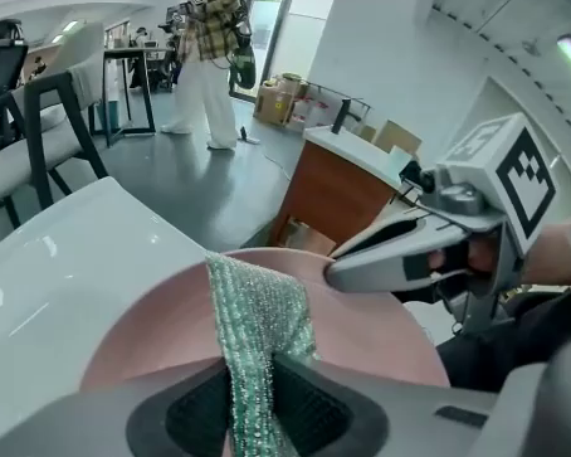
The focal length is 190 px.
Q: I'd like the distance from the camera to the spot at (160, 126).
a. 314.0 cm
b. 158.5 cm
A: b
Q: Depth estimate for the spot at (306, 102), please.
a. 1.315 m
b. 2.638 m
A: b
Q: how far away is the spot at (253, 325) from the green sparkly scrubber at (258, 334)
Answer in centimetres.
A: 0.6 cm
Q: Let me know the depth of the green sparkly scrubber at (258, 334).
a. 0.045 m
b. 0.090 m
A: b
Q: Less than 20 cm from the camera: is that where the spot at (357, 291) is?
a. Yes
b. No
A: a
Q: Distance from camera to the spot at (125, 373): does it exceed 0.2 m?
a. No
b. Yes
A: a
